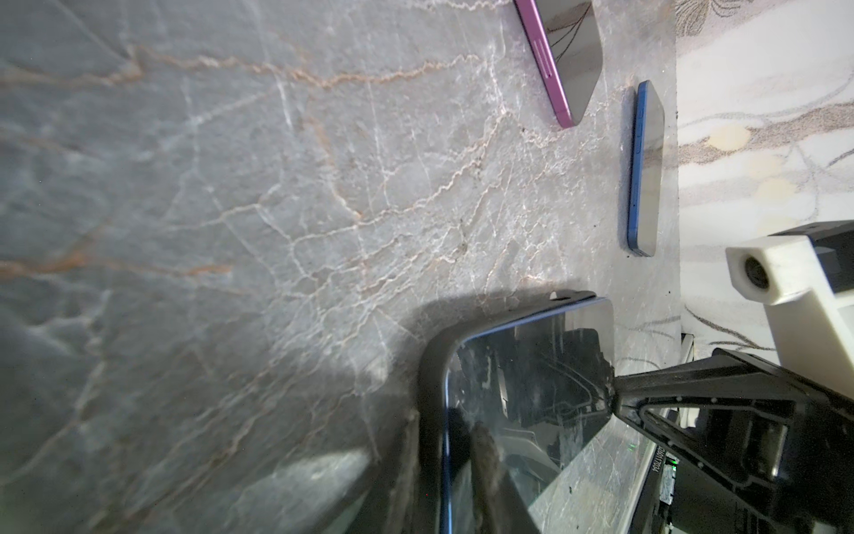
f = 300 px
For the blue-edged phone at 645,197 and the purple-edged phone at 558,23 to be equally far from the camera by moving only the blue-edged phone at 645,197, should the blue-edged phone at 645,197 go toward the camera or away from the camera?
Toward the camera.
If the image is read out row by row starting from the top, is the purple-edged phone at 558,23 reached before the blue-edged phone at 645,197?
Yes.
